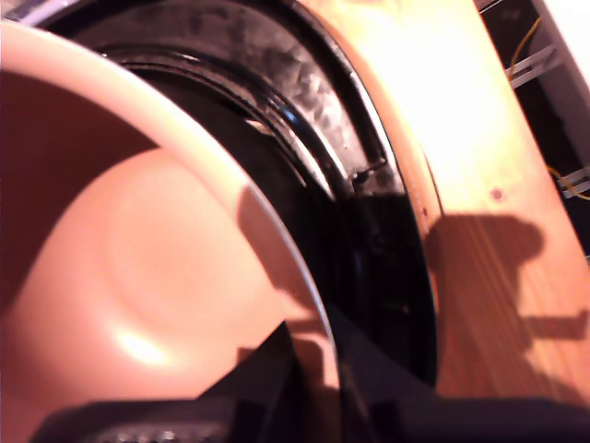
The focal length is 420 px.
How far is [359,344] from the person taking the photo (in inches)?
3.98

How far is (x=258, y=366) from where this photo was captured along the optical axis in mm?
92

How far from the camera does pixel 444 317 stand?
0.967 ft

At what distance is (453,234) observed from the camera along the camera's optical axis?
28.7cm

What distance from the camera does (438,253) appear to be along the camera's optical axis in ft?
0.953

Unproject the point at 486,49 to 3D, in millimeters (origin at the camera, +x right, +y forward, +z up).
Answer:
(121, 270, 110)

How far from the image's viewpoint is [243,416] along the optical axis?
6.4 cm

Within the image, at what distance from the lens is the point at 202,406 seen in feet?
0.193

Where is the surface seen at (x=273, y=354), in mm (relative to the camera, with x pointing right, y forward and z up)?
(-6, 98, -32)

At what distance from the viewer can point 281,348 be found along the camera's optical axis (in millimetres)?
101

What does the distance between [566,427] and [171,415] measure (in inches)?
1.99

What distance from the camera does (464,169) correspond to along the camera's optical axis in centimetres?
28.0

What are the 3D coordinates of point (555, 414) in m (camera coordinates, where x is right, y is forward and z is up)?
(0.033, 0.053, -0.025)
